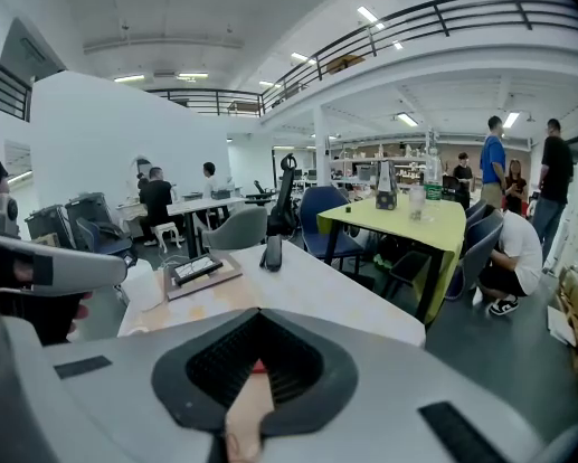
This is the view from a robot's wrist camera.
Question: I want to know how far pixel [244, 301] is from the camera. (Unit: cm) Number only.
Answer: 40.2

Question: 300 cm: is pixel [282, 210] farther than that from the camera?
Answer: no

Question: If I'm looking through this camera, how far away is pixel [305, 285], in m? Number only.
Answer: 0.457

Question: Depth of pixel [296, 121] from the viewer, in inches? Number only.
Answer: 159.8

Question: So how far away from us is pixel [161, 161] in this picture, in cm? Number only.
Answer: 216.7

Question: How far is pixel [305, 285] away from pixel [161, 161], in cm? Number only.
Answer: 302.4

